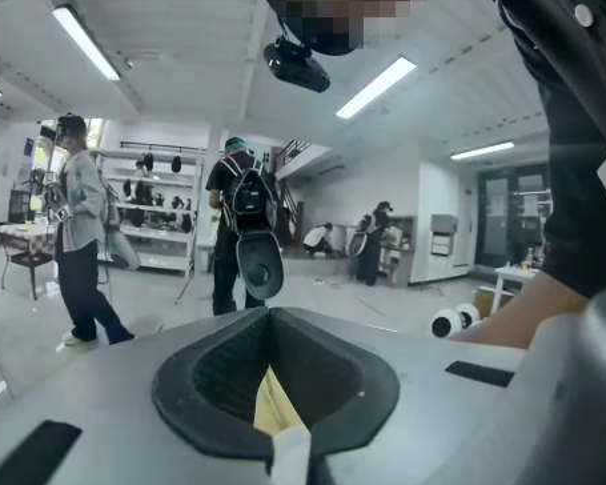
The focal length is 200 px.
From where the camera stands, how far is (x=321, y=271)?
156.88 inches

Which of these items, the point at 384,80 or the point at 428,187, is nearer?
the point at 384,80

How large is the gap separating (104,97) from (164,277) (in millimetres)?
3177

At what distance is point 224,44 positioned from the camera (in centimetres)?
137.0

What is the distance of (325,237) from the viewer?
4564mm

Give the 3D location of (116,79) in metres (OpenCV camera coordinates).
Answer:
(-2.023, -1.779, 1.173)

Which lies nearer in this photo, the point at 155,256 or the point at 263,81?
the point at 263,81

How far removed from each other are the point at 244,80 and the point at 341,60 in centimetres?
115.9

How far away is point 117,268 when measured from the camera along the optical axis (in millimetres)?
2232

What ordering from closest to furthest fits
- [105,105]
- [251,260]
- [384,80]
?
[251,260], [384,80], [105,105]

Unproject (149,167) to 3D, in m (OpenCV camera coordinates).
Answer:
(-2.110, -1.005, 2.152)

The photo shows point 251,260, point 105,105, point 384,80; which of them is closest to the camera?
point 251,260

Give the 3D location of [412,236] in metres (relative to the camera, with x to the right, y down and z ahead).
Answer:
(2.010, -0.067, 3.616)

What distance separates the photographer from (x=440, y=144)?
3619 mm

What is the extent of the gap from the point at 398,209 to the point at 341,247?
1.643 meters

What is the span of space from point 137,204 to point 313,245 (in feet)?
11.305

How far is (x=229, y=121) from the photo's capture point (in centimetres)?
289.6

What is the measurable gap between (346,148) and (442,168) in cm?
210.8

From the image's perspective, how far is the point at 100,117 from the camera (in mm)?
2029

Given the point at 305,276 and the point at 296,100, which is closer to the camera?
the point at 296,100

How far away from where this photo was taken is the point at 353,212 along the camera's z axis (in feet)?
15.953

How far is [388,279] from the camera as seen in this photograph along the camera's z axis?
149.34 inches

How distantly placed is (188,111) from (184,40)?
5.237 feet
